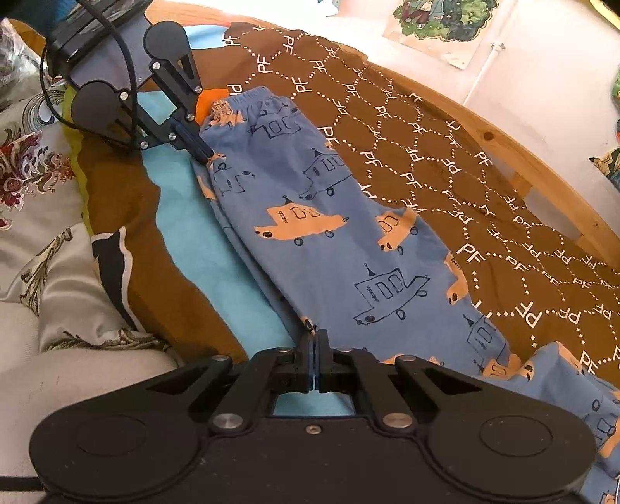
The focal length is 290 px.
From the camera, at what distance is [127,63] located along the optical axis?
0.153 meters

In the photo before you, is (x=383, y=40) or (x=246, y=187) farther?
(x=383, y=40)

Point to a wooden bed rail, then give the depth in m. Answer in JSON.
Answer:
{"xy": [543, 170], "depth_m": 0.401}

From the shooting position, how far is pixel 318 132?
33.1 centimetres

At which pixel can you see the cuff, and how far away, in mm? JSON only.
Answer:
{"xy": [248, 101], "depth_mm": 312}

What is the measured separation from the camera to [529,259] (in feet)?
1.046

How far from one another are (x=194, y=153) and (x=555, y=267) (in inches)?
19.40

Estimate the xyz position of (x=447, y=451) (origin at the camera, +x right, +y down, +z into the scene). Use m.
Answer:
(0.026, 0.035, 0.043)

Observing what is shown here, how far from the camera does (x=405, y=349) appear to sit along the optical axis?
0.195 meters

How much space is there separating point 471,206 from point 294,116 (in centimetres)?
30.2

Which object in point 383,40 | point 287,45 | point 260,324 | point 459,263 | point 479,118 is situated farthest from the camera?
point 383,40

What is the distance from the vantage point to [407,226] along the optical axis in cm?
30.6

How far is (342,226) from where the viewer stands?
0.910 ft

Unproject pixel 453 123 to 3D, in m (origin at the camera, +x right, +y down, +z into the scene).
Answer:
(0.285, -0.292, 0.492)

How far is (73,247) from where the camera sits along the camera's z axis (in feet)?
0.459

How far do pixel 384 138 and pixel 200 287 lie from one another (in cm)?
39.3

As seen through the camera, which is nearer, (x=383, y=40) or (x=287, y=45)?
(x=287, y=45)

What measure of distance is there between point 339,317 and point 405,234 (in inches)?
5.96

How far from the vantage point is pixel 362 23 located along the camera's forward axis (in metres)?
0.602
